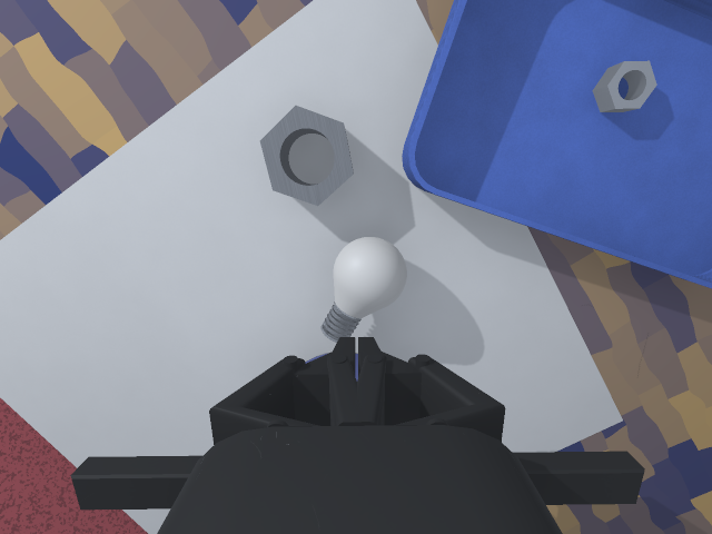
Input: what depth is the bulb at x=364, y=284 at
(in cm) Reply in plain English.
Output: Measured from the camera, the bulb at x=364, y=284 is 15.0 cm away.
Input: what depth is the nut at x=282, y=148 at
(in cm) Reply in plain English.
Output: Measured from the camera, the nut at x=282, y=148 is 15.2 cm away.
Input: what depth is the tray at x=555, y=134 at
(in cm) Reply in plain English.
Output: Measured from the camera, the tray at x=555, y=134 is 16.4 cm away.
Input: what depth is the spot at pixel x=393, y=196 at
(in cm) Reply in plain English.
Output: Measured from the camera, the spot at pixel x=393, y=196 is 17.6 cm away.
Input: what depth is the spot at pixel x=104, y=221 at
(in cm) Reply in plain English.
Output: Measured from the camera, the spot at pixel x=104, y=221 is 17.9 cm away.
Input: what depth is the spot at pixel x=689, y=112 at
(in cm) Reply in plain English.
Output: Measured from the camera, the spot at pixel x=689, y=112 is 16.2 cm away.
